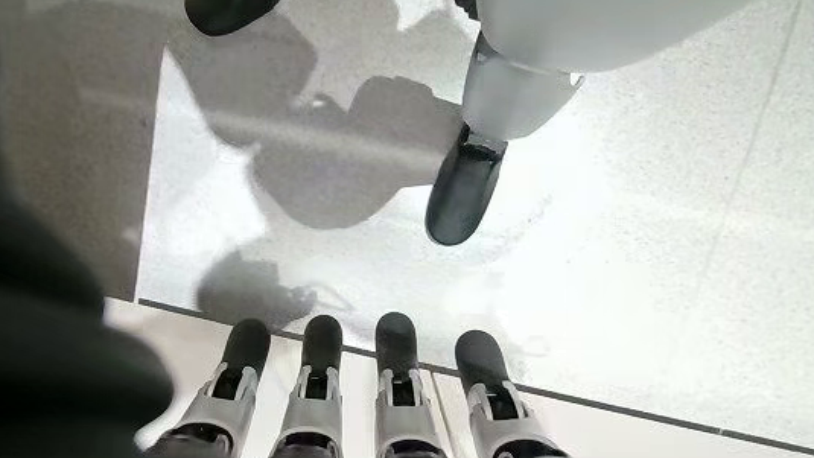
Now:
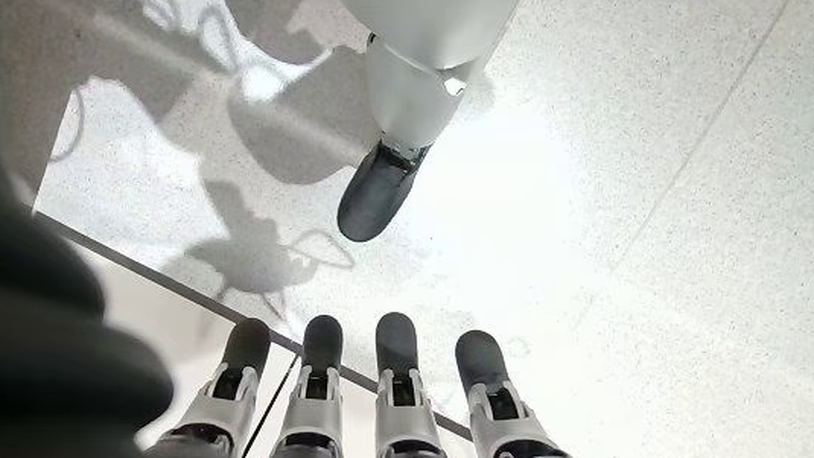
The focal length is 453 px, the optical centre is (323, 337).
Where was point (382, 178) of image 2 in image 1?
[469, 175]
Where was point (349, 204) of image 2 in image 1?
[436, 209]
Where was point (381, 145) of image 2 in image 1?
[463, 144]
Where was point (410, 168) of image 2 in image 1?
[496, 158]
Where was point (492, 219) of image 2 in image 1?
[587, 185]
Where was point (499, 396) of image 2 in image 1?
on the gripper
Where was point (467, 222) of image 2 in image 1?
[562, 195]
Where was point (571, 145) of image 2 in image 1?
[652, 90]
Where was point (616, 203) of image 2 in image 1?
[715, 134]
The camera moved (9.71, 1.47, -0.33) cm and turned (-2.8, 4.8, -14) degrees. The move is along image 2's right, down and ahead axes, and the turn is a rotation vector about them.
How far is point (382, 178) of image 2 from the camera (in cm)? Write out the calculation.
Same point in image 1: (469, 175)
Lens distortion: small
Corrected for the turn = (469, 175) rotated by (2.8, -4.8, 14) degrees = (467, 190)
Disparity in x = 467 - 382 = 85 px
Pixels from centre = 467 - 323 = 144 px
Depth = (focal length * move right - pixels from centre * move ahead) / disparity = (453 * 9.71 - 144 * (-0.33)) / 85 = (4398.63 - (-47.52)) / 85 = 4446.15 / 85 = 52.3 cm
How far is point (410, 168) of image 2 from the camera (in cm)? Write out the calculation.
Same point in image 1: (496, 158)
Lens distortion: small
Corrected for the turn = (496, 158) rotated by (2.8, -4.8, 14) degrees = (497, 181)
Disparity in x = 497 - 410 = 87 px
Pixels from centre = 497 - 323 = 174 px
Depth = (focal length * move right - pixels from centre * move ahead) / disparity = (453 * 9.71 - 174 * (-0.33)) / 87 = (4398.63 - (-57.42)) / 87 = 4456.05 / 87 = 51.2 cm
